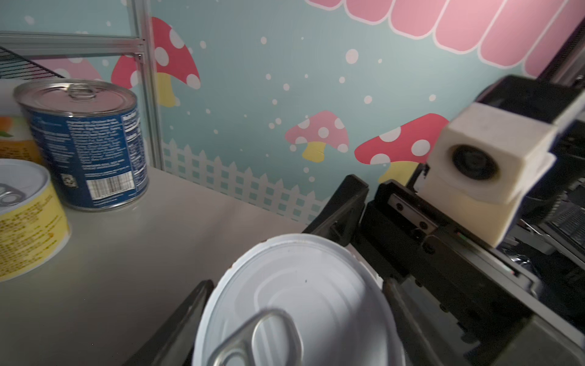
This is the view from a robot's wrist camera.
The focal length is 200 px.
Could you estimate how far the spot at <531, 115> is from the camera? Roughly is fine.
0.08 m.
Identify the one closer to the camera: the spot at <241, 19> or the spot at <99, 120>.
The spot at <99, 120>.
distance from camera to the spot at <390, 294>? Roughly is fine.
0.08 m.
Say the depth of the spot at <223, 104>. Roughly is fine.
0.64 m.
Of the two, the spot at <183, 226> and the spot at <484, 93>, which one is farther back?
The spot at <183, 226>.
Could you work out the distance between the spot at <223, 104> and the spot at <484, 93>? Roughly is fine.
0.66 m.
